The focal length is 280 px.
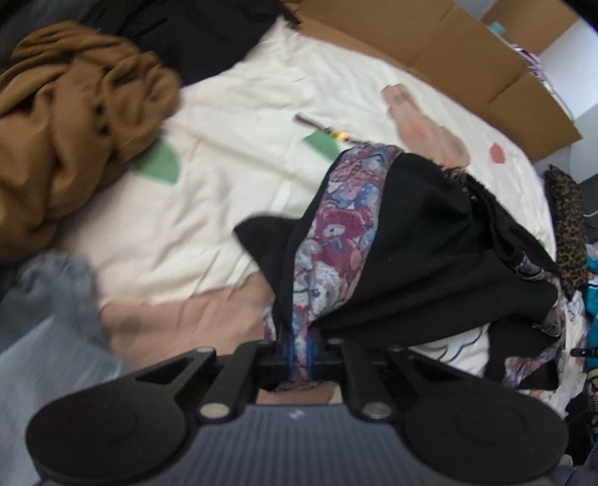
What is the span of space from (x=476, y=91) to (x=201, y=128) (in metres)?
0.599

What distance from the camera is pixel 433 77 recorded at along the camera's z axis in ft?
1.539

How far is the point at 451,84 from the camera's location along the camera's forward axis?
46.1cm

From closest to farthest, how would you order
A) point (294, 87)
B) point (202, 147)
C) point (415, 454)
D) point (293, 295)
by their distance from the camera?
point (415, 454) → point (293, 295) → point (202, 147) → point (294, 87)

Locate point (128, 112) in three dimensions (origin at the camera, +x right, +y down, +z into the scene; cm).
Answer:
(-16.4, -15.0, 20.1)

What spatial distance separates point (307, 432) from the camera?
53mm

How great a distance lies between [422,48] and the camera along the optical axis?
41.9cm

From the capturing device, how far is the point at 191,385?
0.240ft

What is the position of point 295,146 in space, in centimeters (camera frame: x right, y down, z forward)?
(-0.2, -13.9, 30.0)

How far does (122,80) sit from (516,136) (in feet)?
2.568

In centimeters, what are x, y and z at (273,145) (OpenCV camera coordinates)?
(-2.7, -13.7, 29.1)

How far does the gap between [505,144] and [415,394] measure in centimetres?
71.4

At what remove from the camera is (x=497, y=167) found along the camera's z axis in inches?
17.51

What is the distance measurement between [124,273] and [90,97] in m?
0.166

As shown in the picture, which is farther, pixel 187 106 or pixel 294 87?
pixel 294 87

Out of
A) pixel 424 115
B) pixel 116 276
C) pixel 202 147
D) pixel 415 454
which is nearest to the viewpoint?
pixel 415 454

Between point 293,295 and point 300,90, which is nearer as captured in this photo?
point 293,295

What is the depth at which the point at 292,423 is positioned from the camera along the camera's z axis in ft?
0.186

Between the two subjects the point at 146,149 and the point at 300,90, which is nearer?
the point at 146,149

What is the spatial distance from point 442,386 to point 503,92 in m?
0.686

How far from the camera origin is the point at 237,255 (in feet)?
0.804

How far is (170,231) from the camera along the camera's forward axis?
0.760ft

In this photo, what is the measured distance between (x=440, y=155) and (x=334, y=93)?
0.634 ft
